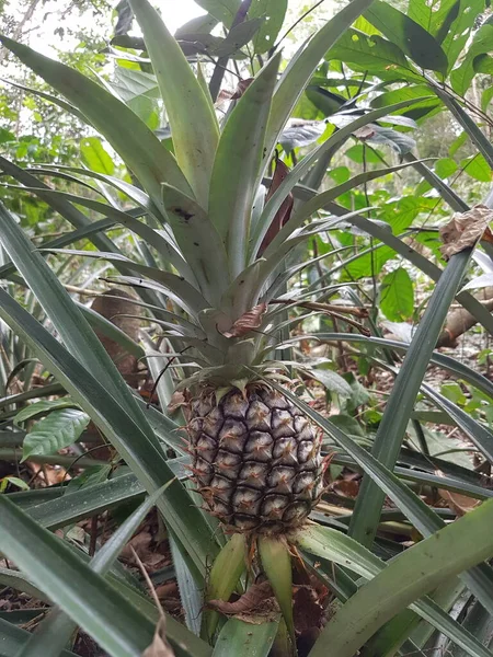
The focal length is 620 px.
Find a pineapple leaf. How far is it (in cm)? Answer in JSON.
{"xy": [240, 166], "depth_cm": 48.4}
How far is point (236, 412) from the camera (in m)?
0.520
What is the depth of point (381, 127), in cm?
80.6
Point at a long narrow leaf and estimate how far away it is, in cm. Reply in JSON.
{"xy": [406, 395], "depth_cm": 56.1}
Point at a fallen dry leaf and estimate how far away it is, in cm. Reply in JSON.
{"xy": [282, 210], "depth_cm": 62.3}
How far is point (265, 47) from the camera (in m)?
0.788
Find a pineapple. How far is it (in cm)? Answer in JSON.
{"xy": [254, 459], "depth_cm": 50.8}
